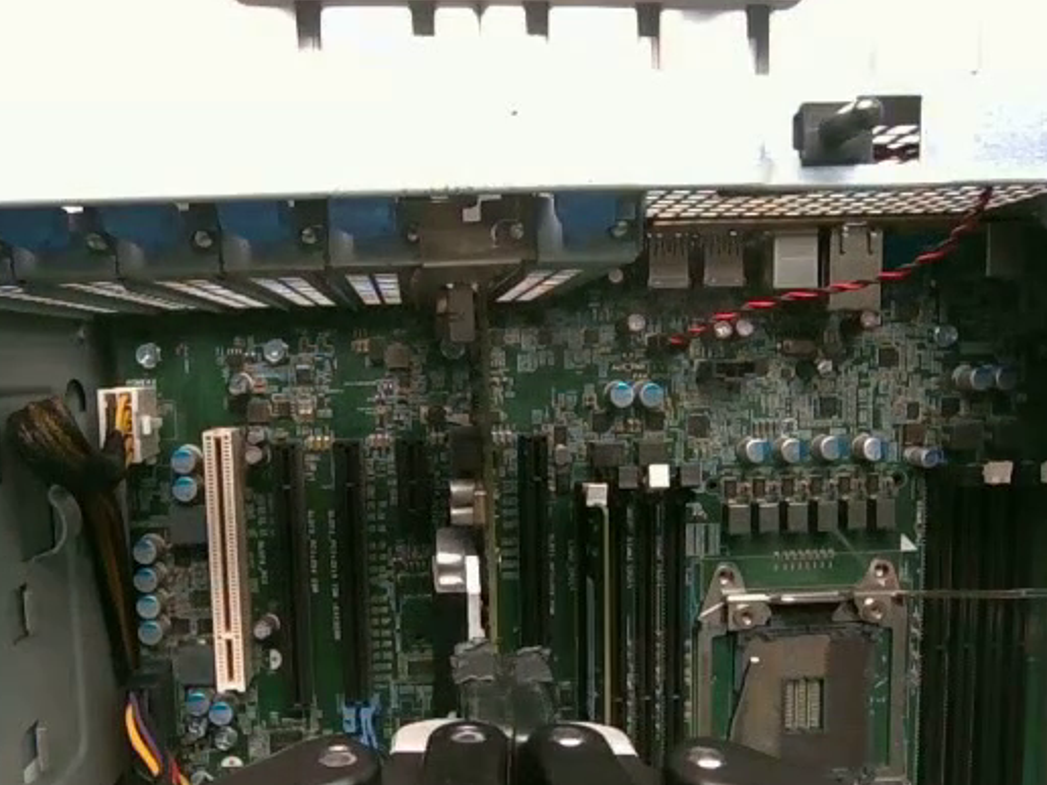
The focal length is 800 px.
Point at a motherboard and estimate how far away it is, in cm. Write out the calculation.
Location: (644, 526)
Opposite edges: (129, 489), (948, 519)
Size in the image = sqrt((948 - 129)^2 + (519 - 489)^2) = 820 px
Physical size: about 28.3 cm
Distance from the camera = focal length * physical size / size in the image = 800 * 28.3 / 820 = 27.6 cm
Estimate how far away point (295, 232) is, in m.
0.154
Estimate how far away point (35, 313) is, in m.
0.219
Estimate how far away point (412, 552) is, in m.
0.272
